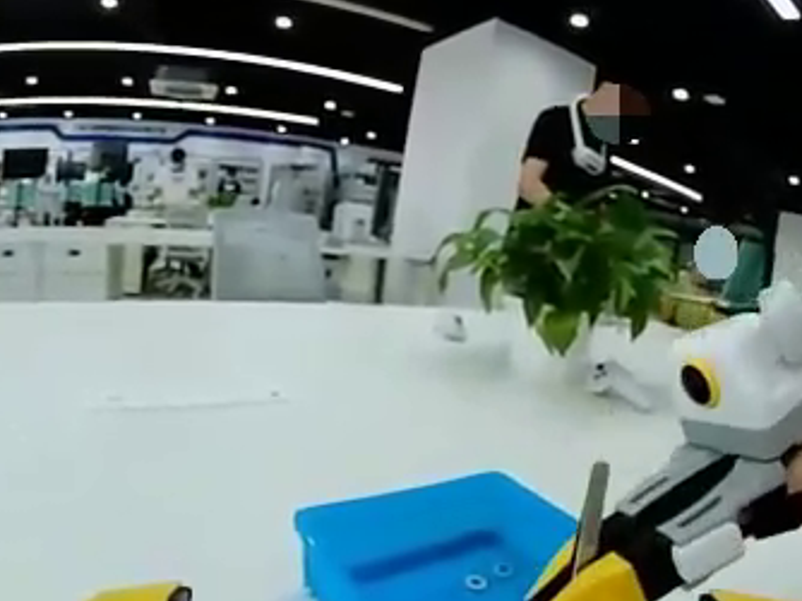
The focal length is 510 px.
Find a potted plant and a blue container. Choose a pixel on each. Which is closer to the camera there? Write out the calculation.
Potted plant: at (584, 263), depth ~ 71.6 cm
Blue container: at (426, 570), depth ~ 32.3 cm
Comparison: 32.3 < 71.6
Answer: blue container
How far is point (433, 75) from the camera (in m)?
3.44
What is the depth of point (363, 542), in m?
0.31
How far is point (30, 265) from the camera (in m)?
1.78
